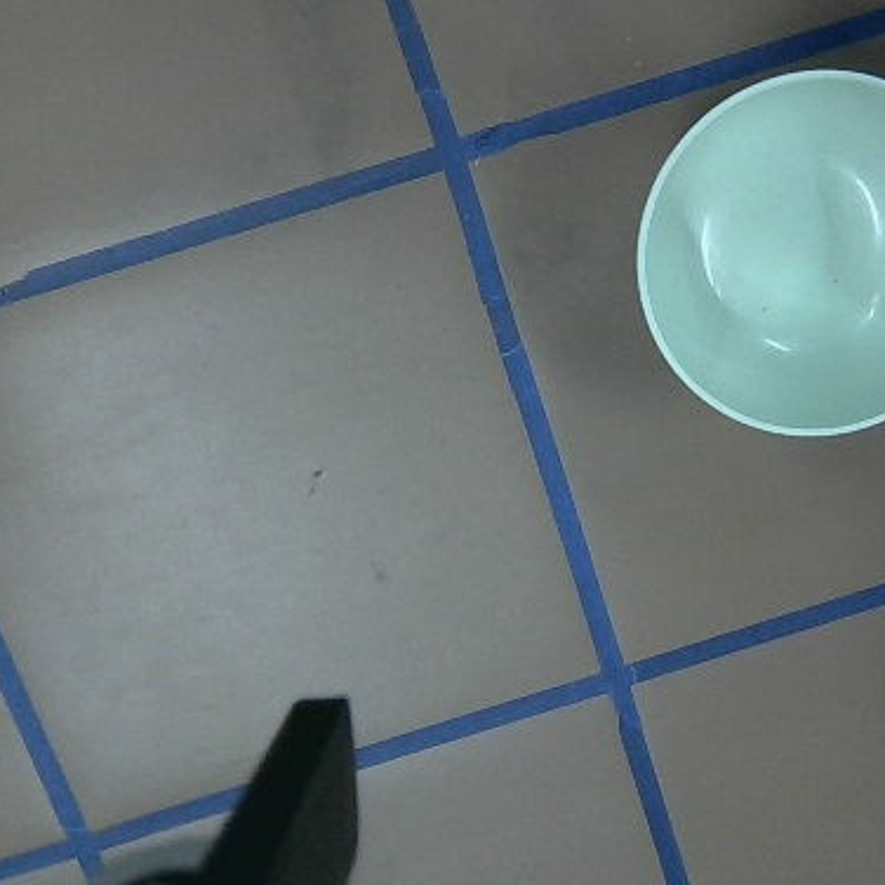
Query: sideways offset the green bowl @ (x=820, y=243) vs gripper
Result: 7.8 centimetres to the right
Query: What's the forward offset of the green bowl from the fingertips along the tool axis?
Result: 29.8 centimetres
